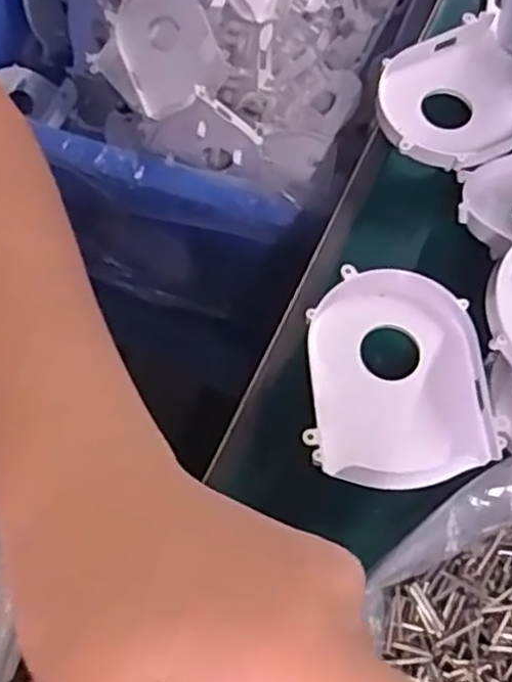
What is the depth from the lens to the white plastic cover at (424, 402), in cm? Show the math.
Edges: (401, 269), (401, 490)
Physical size across the view ≈ 8.6 cm
Size in pixels = 490 − 269 = 221 px
Focal length ≈ 740 px
Distance from the camera = focal length × physical size ÷ size in pixels = 740 × 8.6 ÷ 221 = 28.8 cm
